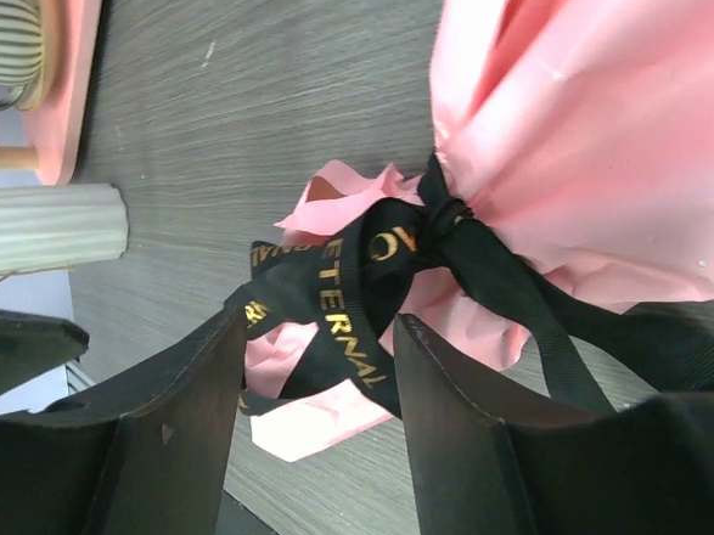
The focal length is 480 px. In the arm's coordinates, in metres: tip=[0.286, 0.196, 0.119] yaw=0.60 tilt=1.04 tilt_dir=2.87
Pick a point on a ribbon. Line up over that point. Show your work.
Ribbon: at (364, 293)
Going straight down, the gripper lands at: (346, 316)
Error right in the picture ≈ 0.002 m
Error up in the picture ≈ 0.007 m
Picture right, in the arm's axes = (cos(yaw), sin(yaw)) = (cos(0.60), sin(0.60)) = (0.825, 0.565)
Picture up, in the arm's axes = (-sin(yaw), cos(yaw)) = (-0.565, 0.825)
Move = error right · picture right + error up · picture up = 0.002 · (0.825, 0.565) + 0.007 · (-0.565, 0.825) = (-0.002, 0.007) m
Target = tip + move = (0.286, 0.196) + (-0.002, 0.007) = (0.284, 0.203) m
Length of the move = √((-0.002)² + 0.007²) = 0.007 m
Lined up to begin with (within 0.02 m)? 0.007 < 0.02, so yes
